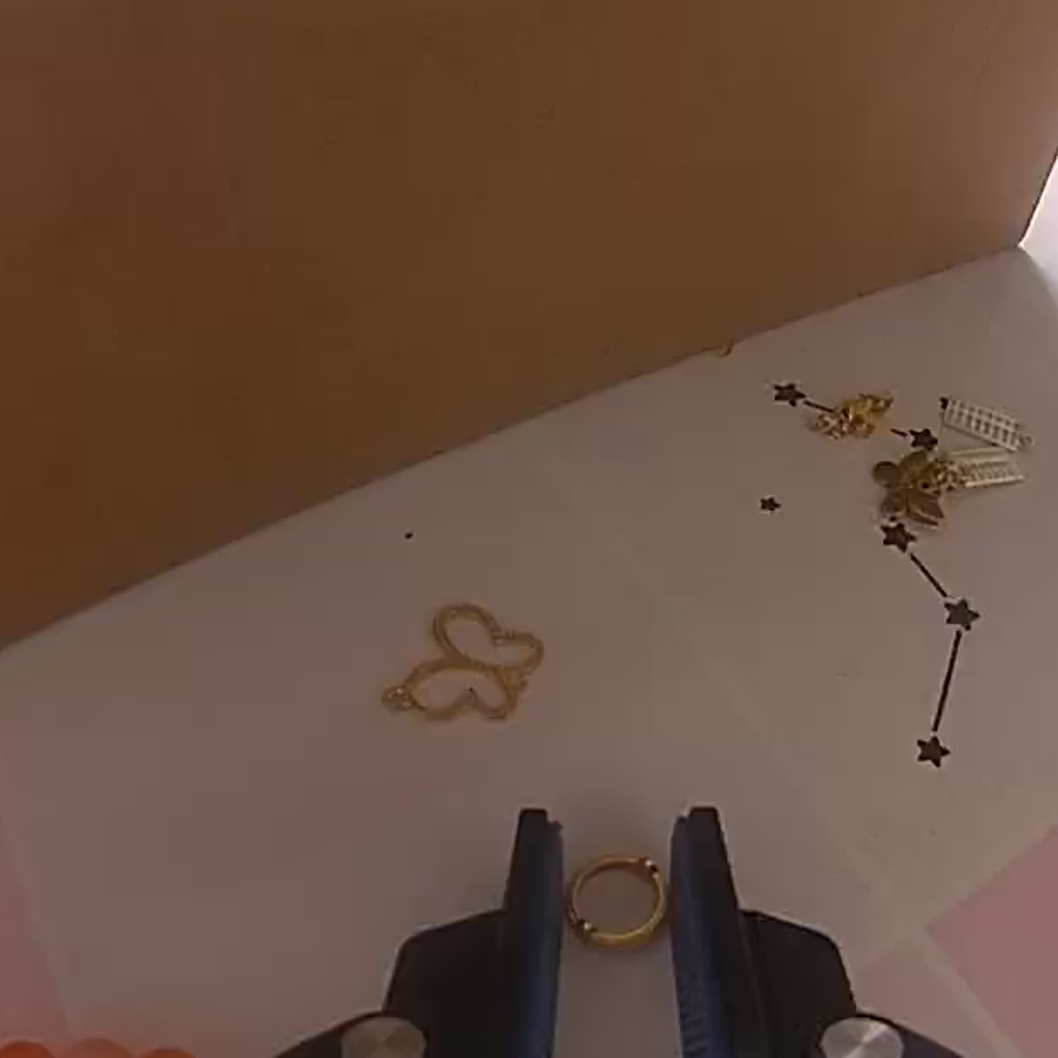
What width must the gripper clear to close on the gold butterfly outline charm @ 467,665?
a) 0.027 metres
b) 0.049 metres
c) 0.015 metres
c

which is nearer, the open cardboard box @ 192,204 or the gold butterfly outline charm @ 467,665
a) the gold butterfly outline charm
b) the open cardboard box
b

